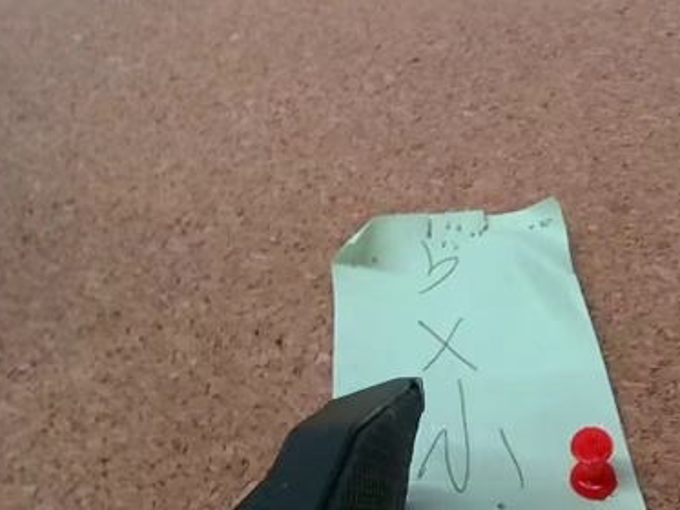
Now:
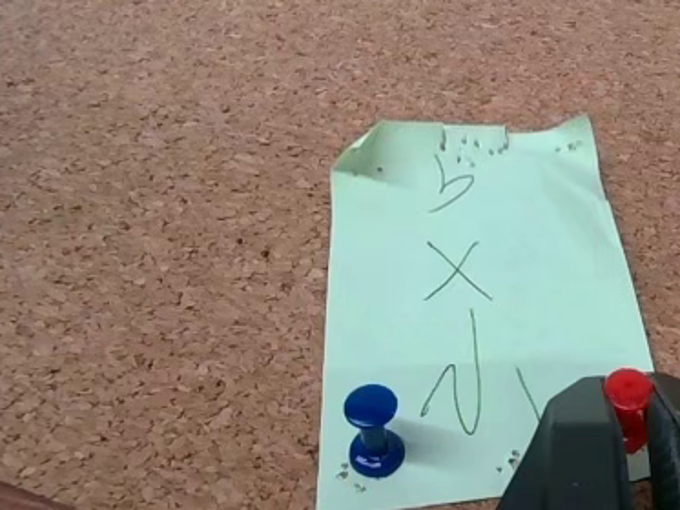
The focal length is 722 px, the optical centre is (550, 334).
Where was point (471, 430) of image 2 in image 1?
[461, 488]
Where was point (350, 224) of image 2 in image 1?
[352, 310]
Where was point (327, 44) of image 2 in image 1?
[325, 144]
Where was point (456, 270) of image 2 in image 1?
[445, 345]
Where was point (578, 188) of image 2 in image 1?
[549, 262]
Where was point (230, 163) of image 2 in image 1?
[246, 261]
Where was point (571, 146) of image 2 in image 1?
[543, 223]
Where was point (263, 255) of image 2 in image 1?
[277, 344]
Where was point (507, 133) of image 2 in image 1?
[486, 216]
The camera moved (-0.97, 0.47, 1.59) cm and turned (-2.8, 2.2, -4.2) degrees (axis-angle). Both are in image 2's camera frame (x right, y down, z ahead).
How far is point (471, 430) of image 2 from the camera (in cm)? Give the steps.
In image 1: (461, 488)
Lens distortion: small
With the camera's turn undone = (461, 488) rotated by (2.8, -2.2, 4.2) degrees = (424, 444)
Disparity in x = 424 - 471 = -47 px
Pixels from centre = 424 - 550 = -126 px
Depth = (focal length * move right - pixels from centre * move ahead) / disparity = (722 * (-0.97) - (-126) * 1.59) / (-47) = (-700.34 - (-200.34)) / (-47) = -500 / (-47) = 10.6 cm
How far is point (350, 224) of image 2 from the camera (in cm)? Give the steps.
In image 1: (352, 310)
Lens distortion: small
With the camera's turn undone = (352, 310) rotated by (2.8, -2.2, 4.2) degrees = (325, 258)
Disparity in y = 258 - 224 = 34 px
Pixels from centre = 258 - 334 = -76 px
Depth = (focal length * move down - pixels from centre * move ahead) / disparity = (722 * 0.47 - (-76) * 1.59) / 34 = (339.34 - (-120.84)) / 34 = 460.18 / 34 = 13.5 cm
